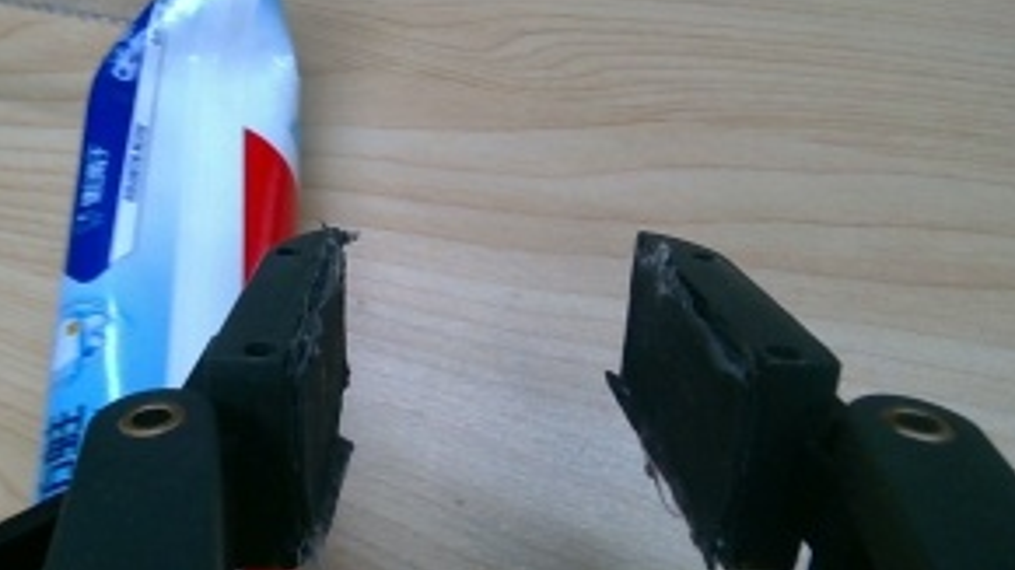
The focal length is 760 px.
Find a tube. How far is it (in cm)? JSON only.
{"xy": [173, 197], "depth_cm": 14.2}
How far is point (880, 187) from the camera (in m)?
0.173
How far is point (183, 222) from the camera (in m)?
0.140
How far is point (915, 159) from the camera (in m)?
0.177
